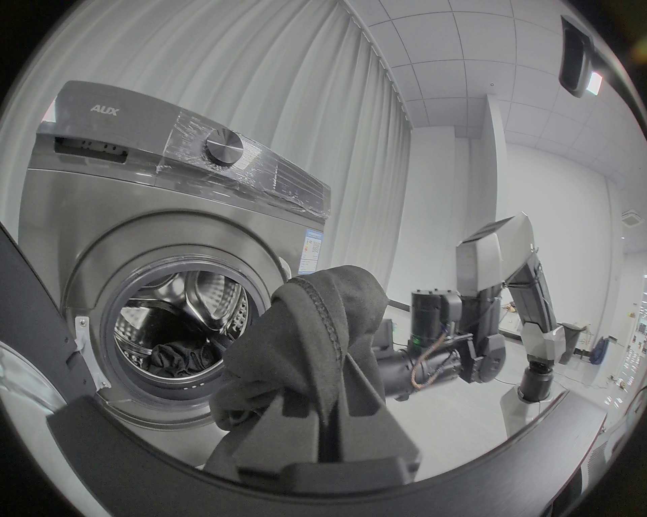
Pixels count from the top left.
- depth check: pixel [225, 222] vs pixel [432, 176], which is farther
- pixel [432, 176]
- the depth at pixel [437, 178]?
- 7.1 feet
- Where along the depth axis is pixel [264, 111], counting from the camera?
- 2.0 feet
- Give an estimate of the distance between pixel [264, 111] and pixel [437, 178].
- 8.4 feet
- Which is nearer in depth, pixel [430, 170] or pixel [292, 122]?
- pixel [292, 122]
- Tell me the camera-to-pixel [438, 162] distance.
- 7.0 feet
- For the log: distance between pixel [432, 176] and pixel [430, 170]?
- 0.3 feet
